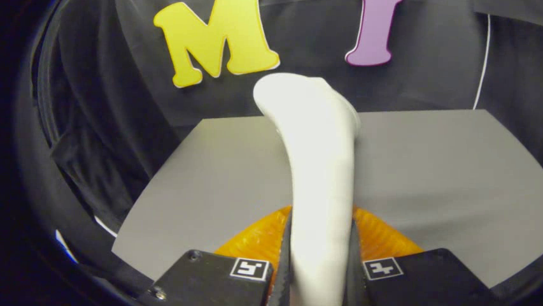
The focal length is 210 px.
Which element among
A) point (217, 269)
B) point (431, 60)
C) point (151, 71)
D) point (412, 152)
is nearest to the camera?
point (217, 269)

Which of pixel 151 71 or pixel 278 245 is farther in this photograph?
pixel 151 71

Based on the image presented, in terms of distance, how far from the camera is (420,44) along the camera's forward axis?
0.375 metres

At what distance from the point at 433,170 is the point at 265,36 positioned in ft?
1.694

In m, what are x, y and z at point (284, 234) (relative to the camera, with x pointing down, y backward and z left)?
(0.053, -0.110, -0.005)

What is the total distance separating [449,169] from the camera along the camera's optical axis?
0.206 meters

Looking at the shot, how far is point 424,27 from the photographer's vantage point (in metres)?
0.334

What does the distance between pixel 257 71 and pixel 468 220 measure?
599mm

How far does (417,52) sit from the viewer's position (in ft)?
1.297

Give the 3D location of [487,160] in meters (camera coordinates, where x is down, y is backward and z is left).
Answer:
(0.027, -0.189, -0.322)

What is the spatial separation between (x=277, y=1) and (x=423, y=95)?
1.719 feet

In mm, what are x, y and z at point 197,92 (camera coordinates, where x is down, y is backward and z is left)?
(-218, -646, 260)

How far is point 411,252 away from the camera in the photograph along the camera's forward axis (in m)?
0.074

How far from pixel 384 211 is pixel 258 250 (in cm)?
16.0

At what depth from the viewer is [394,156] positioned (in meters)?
0.252

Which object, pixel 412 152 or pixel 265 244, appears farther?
pixel 412 152

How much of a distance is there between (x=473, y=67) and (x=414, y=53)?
8.94 inches

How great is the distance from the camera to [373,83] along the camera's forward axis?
1.640ft

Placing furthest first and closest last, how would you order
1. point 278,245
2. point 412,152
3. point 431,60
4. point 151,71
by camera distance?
point 151,71 > point 431,60 > point 412,152 > point 278,245

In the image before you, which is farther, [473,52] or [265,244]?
[473,52]

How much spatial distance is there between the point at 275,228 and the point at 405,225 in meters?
0.147

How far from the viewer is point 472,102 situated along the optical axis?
0.429 m

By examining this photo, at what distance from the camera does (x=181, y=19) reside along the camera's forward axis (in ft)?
1.519
